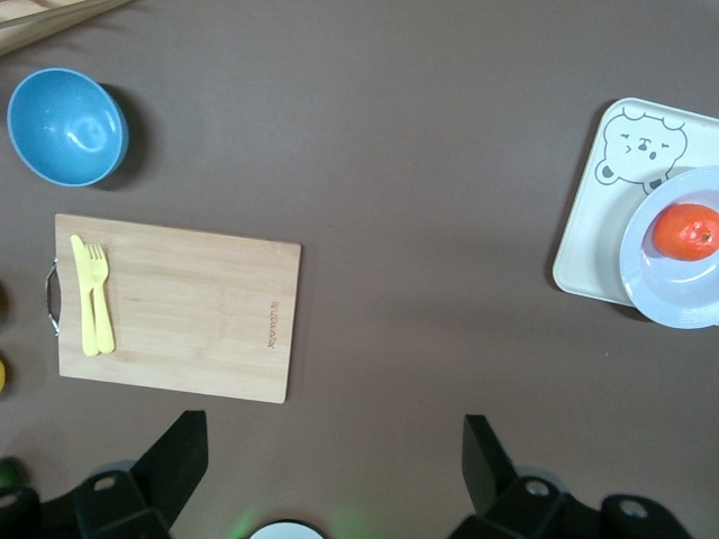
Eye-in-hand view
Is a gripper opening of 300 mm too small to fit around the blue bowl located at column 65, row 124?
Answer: no
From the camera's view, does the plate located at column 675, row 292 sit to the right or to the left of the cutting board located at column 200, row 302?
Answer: right
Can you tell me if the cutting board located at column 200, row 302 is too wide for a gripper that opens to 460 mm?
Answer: no
